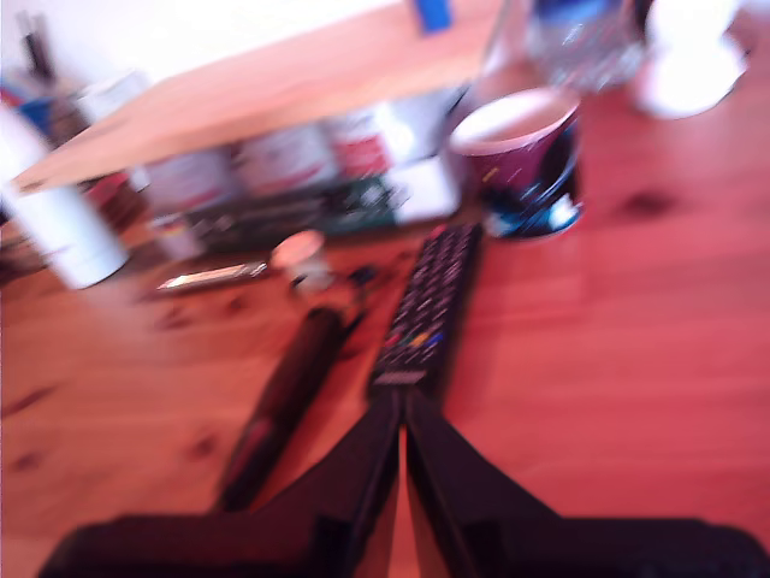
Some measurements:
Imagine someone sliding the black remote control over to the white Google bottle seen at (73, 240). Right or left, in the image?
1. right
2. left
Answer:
2
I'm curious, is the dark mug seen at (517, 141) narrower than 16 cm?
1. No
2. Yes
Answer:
2
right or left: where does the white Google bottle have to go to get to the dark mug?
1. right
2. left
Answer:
1
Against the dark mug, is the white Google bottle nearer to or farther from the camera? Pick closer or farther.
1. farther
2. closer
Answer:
1
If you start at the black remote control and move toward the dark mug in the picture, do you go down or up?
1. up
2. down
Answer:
1
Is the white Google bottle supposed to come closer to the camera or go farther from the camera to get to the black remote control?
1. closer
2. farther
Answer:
1
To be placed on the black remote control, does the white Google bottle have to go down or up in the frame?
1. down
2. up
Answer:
1
